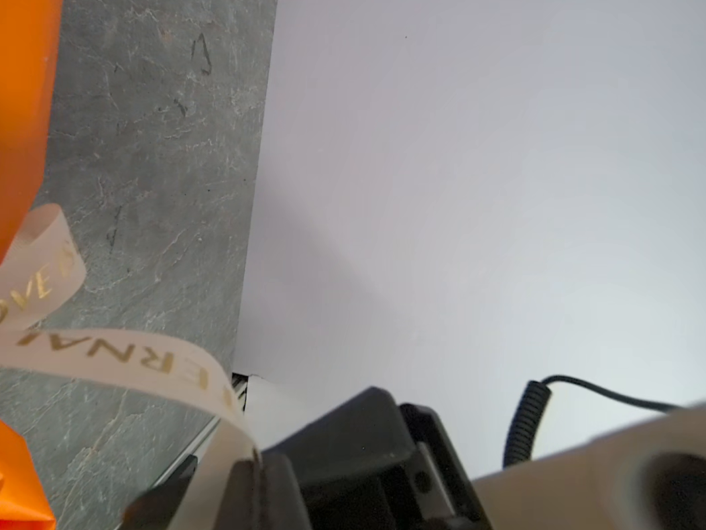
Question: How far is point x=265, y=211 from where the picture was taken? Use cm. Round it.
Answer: Maybe 73cm.

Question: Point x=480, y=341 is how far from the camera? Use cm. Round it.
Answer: That's 75cm.

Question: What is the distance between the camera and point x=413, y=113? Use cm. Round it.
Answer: 70cm from the camera.

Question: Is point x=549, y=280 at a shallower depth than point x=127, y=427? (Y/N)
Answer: N

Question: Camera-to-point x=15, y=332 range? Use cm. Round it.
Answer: 11cm from the camera.

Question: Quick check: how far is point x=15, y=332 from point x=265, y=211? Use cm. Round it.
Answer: ~64cm

